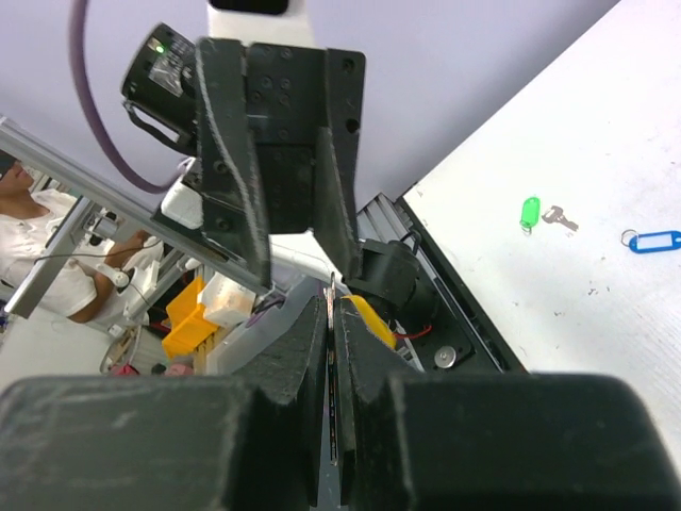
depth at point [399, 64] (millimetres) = 669
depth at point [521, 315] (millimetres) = 496
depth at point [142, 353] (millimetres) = 2573
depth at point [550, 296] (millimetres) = 484
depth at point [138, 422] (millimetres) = 31
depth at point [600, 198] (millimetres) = 501
